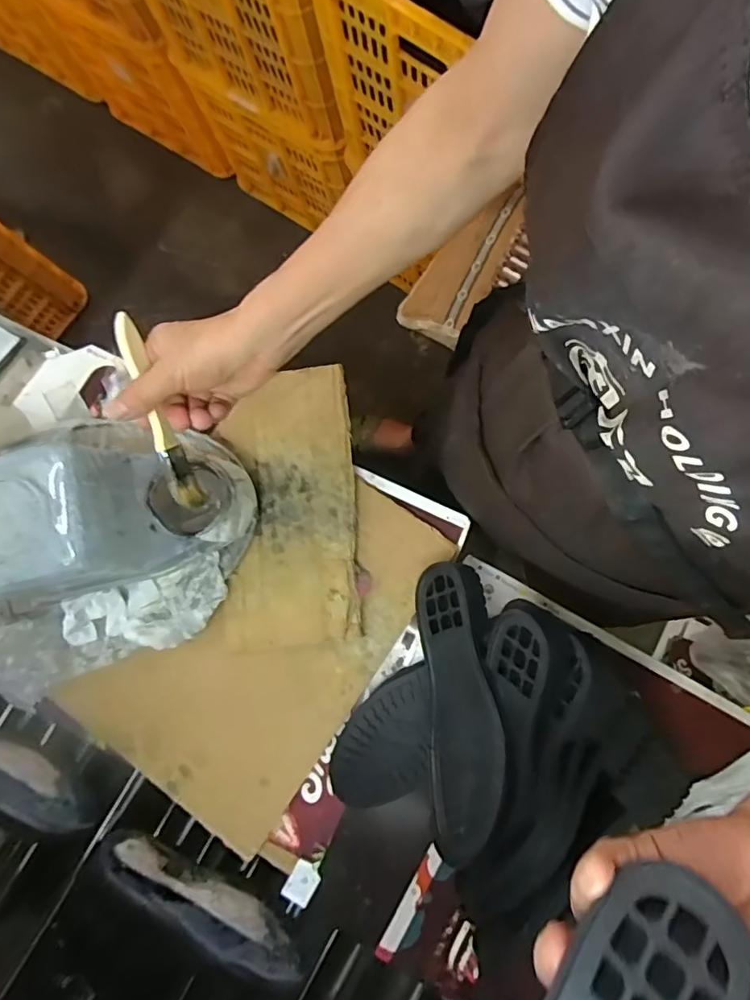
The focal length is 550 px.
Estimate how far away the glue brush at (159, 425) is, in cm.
41.9
